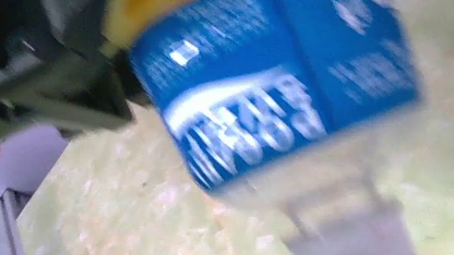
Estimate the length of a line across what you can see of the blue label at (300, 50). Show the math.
Physical span ≈ 6.1 cm
Opposite edges: (160, 112), (393, 10)
Span in pixels = √((393 - 160)² + (112 - 10)²) = 254 px
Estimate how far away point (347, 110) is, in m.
0.088
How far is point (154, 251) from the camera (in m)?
0.361
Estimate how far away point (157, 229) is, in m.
0.370
